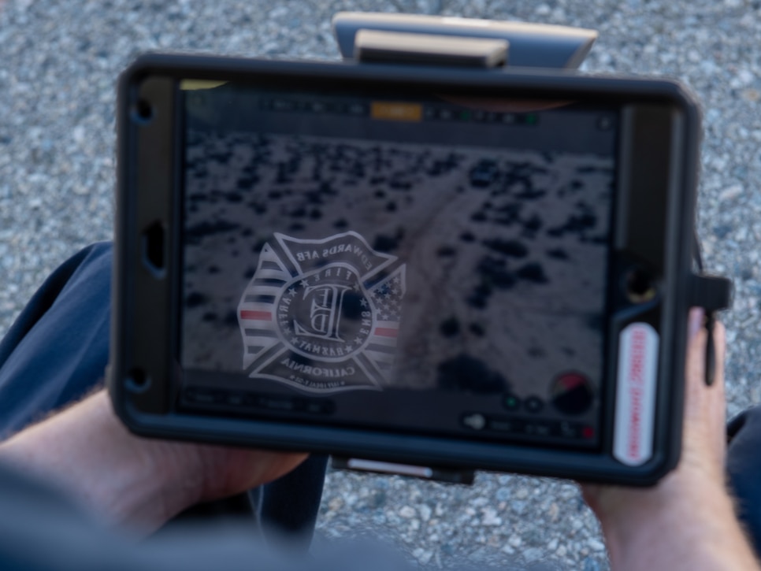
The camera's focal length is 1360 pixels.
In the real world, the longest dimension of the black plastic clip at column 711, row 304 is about 4 cm.
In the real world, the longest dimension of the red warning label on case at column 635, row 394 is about 5 cm.
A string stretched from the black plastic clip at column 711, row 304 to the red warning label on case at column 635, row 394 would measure 4 cm.
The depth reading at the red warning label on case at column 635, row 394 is 51 cm.
